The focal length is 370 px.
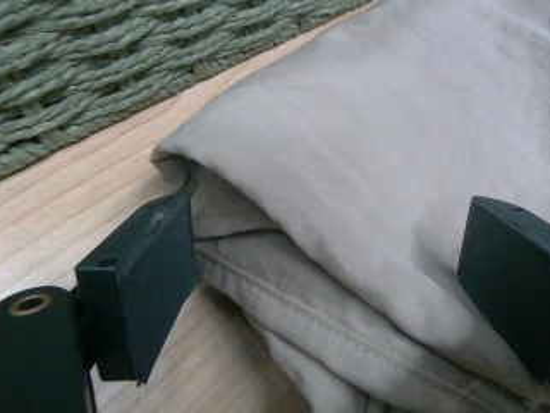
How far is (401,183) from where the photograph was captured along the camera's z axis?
0.100 metres

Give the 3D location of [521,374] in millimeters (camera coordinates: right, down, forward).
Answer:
(48, 33, 70)

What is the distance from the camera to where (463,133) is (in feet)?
0.403

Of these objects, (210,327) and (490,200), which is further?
(210,327)

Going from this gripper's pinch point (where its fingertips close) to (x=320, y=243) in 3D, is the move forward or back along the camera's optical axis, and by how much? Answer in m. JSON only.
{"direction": "back", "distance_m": 0.031}

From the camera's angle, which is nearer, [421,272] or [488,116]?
[421,272]

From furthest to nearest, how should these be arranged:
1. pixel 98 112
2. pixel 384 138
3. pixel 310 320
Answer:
pixel 98 112, pixel 384 138, pixel 310 320

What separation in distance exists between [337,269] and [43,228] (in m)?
0.092

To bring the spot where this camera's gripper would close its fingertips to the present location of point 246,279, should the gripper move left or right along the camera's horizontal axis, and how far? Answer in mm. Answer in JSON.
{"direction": "left", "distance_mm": 22}

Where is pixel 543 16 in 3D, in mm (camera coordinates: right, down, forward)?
(130, -92, 172)

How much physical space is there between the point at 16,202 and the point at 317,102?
0.098 meters

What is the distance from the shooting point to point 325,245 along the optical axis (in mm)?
82

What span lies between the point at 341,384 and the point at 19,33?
119 mm

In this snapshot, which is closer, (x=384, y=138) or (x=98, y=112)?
(x=384, y=138)

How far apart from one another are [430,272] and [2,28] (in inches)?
4.79

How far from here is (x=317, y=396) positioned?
0.273 ft

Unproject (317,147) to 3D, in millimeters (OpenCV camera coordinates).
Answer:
(11, -15, 96)

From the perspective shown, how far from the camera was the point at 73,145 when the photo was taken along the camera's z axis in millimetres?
132

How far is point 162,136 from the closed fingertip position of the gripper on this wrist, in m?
0.069

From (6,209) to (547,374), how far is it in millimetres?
146

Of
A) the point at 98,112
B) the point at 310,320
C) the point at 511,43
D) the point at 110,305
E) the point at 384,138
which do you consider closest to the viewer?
the point at 110,305

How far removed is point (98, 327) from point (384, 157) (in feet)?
0.260

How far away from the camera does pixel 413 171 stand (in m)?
0.105

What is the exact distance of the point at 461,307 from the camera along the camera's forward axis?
0.269 ft

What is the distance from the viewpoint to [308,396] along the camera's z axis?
0.083m

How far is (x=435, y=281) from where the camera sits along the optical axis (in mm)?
88

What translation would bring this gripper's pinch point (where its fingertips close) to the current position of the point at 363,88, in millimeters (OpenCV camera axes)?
(13, -46, 6)
